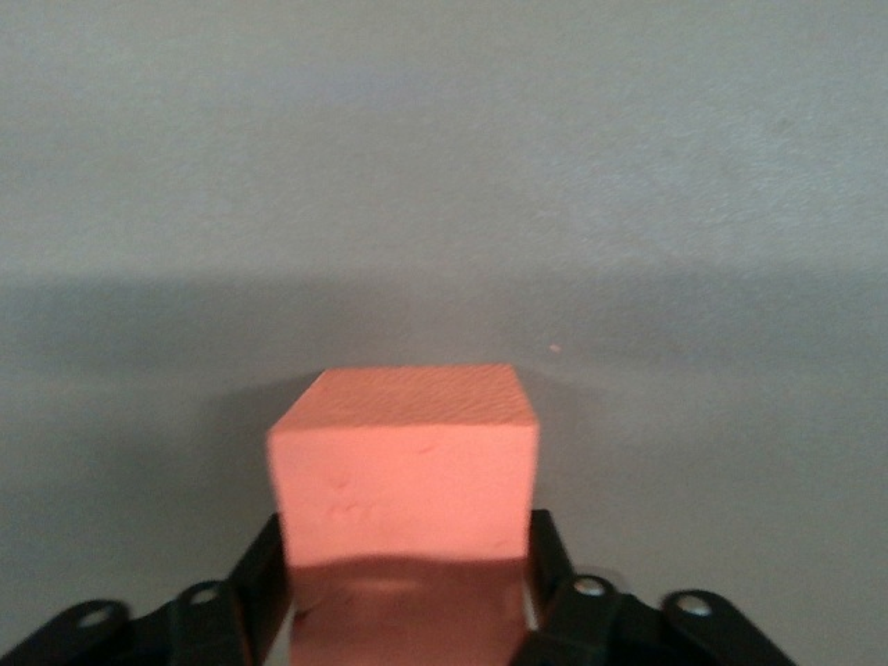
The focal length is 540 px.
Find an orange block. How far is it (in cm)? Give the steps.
Pixel: (403, 465)
Opposite edges: (282, 515), (529, 515)
Apparent size = 529 - 282 = 247 px
Actual size ≈ 5.7 cm
Depth = focal length × actual size / apparent size = 540 × 5.7 / 247 = 12.5 cm
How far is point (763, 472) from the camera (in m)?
0.18
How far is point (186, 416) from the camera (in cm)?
17.3
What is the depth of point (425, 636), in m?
0.13
